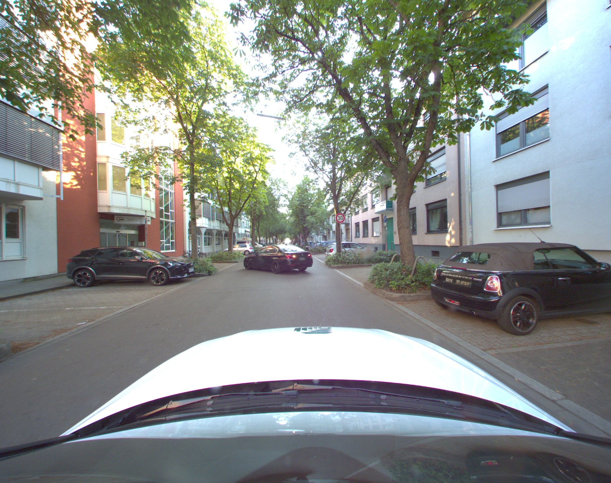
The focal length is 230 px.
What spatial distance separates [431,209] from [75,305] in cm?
1710

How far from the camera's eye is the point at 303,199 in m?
37.9

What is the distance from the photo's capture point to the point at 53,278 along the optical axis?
10.3 metres

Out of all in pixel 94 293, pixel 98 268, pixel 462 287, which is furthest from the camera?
pixel 98 268

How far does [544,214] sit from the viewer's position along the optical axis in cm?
836

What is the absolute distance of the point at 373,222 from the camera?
81.4 feet

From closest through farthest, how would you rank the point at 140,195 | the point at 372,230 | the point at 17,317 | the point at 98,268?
the point at 17,317
the point at 98,268
the point at 140,195
the point at 372,230

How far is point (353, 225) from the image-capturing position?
31.9 meters

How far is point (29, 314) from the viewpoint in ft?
17.6

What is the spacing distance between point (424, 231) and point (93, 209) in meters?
20.0

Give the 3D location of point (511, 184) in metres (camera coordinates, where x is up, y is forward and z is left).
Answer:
(2.27, 9.44, -8.33)

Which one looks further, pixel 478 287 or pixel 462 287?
pixel 462 287

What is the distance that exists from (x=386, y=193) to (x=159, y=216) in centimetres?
2067

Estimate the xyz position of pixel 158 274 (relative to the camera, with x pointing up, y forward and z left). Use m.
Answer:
(-1.35, 9.01, 5.96)

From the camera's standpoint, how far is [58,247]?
10.7m

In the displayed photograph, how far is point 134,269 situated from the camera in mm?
8784

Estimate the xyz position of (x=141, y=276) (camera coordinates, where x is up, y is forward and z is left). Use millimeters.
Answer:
(-1371, 8876, 6541)

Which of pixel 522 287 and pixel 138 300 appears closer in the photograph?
pixel 522 287

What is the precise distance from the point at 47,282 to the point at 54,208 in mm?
3514

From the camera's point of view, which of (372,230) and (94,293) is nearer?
(94,293)

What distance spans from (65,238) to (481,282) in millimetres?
16648

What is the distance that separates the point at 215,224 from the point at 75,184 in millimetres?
18067

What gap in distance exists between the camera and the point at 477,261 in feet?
13.6
